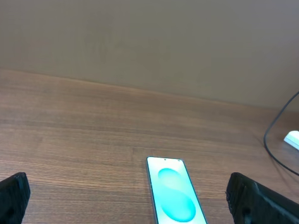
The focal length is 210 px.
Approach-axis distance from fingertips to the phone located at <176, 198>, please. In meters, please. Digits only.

0.137

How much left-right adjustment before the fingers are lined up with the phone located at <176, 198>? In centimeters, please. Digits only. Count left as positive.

-6.6

